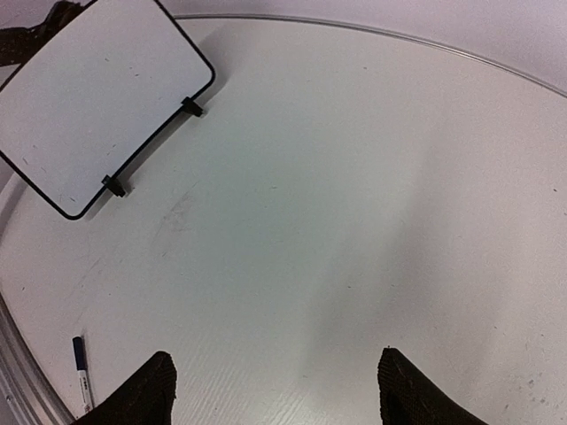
fingertips—the marker at (77,341) distance?
Approximately 34.3 centimetres.

How far ahead of the fingertips is the whiteboard at (112,77), measured along the gripper's pointing direction?
Approximately 30.6 centimetres.

To aim straight at the whiteboard at (112,77), how far up or down in the gripper frame should the gripper travel?
9.8 centimetres up.

Which side of the fingers is the whiteboard at (112,77) on, and how far over?
20.9 centimetres left.

